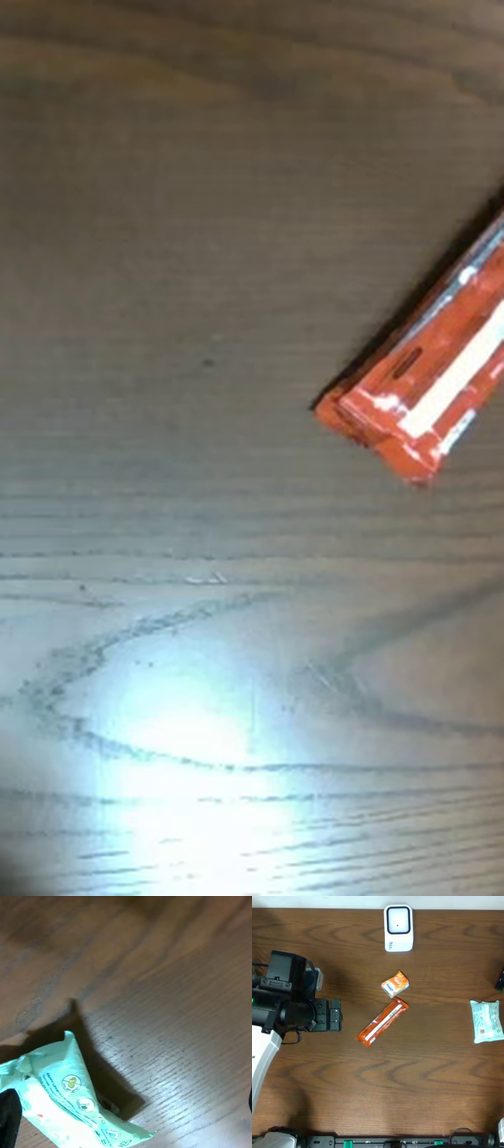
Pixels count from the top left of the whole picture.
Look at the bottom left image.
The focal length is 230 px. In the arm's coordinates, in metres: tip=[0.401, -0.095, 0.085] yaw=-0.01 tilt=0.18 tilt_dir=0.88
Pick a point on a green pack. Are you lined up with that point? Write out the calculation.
Green pack: at (64, 1099)
Spot straight below the gripper: (116, 1031)
Error right in the image: about -0.039 m
Error up in the image: about -0.036 m
Image right, in the arm's axes = (cos(yaw), sin(yaw)) = (cos(-0.01), sin(-0.01)) = (1.000, -0.010)
Image up, in the arm's axes = (-sin(yaw), cos(yaw)) = (0.010, 1.000)
Move = error right * image right + error up * image up = -0.039 * (1.000, -0.010) + (-0.036) * (0.010, 1.000) = (-0.039, -0.036) m
Target = tip + move = (0.401, -0.095) + (-0.039, -0.036) = (0.362, -0.131) m
Length of the move = sqrt((-0.039)^2 + (-0.036)^2) = 0.053 m
Lined up (within 0.02 m)? 0.053 >= 0.02, so no
